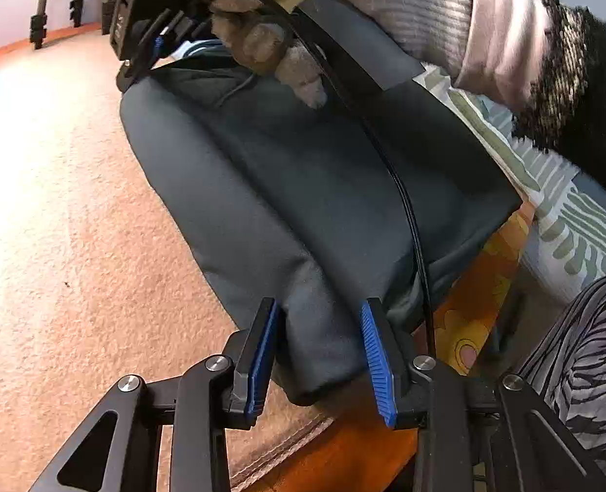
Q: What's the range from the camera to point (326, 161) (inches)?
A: about 6.2 in
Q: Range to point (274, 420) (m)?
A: about 0.119 m
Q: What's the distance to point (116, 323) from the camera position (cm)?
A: about 11.9 cm
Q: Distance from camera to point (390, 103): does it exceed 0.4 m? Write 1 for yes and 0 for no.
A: 0
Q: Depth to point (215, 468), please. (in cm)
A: about 4.6 cm
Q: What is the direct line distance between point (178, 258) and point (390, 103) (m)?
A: about 0.169 m
